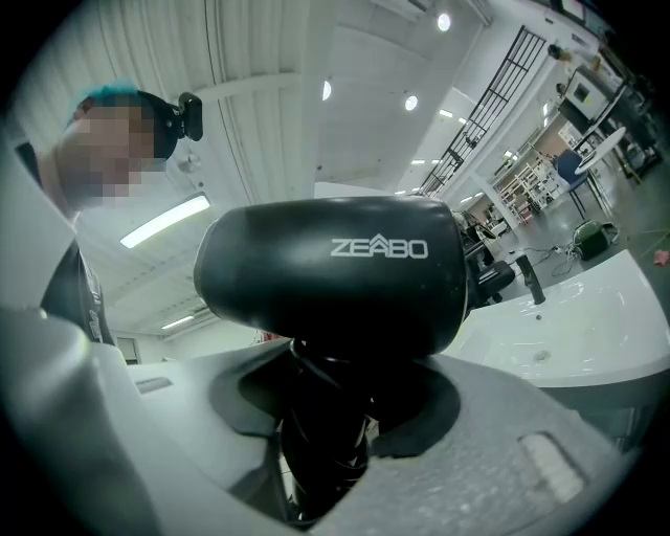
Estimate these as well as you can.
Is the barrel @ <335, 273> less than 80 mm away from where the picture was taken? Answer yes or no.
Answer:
Yes
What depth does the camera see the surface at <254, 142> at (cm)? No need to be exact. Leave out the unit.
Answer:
128
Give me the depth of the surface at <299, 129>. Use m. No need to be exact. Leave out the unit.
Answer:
1.21
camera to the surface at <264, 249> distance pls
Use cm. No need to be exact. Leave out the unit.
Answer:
7
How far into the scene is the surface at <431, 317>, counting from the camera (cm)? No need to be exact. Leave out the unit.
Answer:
6
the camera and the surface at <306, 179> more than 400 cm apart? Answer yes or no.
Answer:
No
